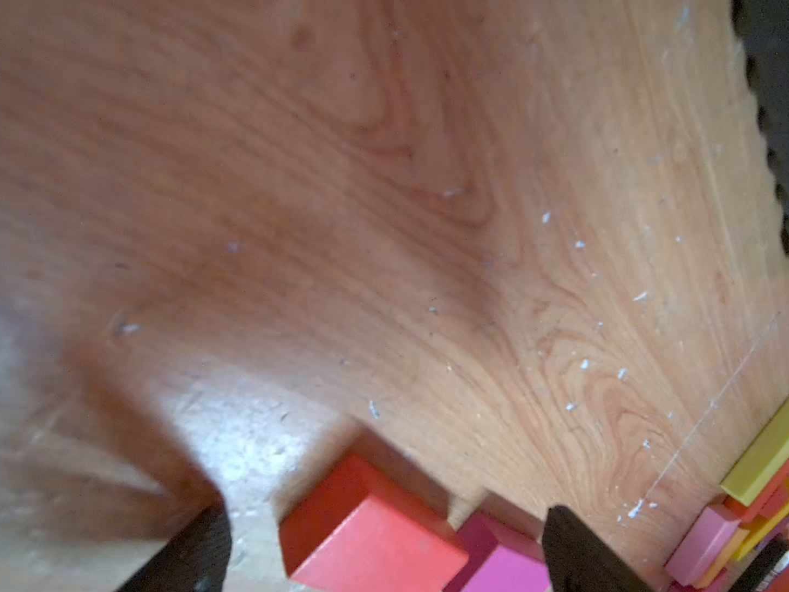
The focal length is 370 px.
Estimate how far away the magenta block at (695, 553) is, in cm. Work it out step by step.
Real size ~ 6.6 cm
Opposite edges: (676, 581), (727, 508)
Size in the image = sqrt((727 - 676)**2 + (581 - 508)**2) = 89 px
Depth = focal length * real size / size in the image = 370 * 6.6 / 89 = 27.4 cm
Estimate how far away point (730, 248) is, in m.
0.152
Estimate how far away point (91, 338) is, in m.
0.067
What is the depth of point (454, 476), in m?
0.129
